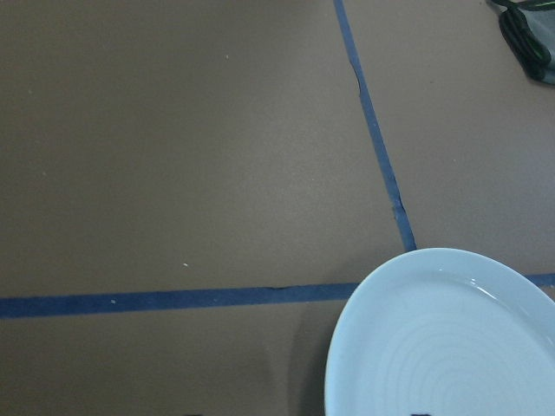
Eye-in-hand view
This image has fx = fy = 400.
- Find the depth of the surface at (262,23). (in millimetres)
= 336
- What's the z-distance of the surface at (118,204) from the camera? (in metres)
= 0.229
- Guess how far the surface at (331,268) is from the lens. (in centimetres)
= 24.6
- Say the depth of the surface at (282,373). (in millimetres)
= 210
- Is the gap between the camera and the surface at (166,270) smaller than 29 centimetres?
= yes
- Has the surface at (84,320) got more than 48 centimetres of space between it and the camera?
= no
